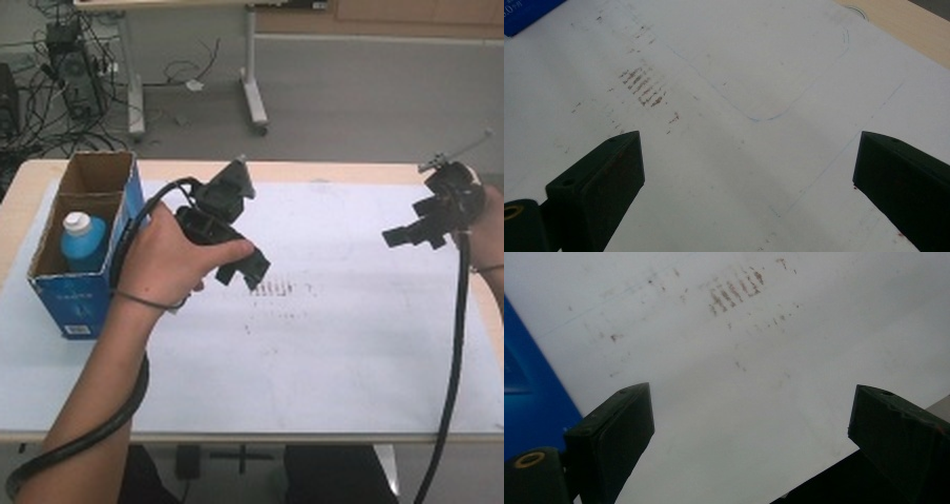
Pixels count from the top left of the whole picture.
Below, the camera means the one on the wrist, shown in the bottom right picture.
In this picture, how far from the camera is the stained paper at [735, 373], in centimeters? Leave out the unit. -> 26.6
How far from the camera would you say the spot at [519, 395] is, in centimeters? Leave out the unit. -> 19.9
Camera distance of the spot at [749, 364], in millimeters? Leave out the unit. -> 267
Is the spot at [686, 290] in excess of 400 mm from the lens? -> No
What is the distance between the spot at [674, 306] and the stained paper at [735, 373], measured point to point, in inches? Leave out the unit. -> 4.1
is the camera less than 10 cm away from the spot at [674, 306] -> No
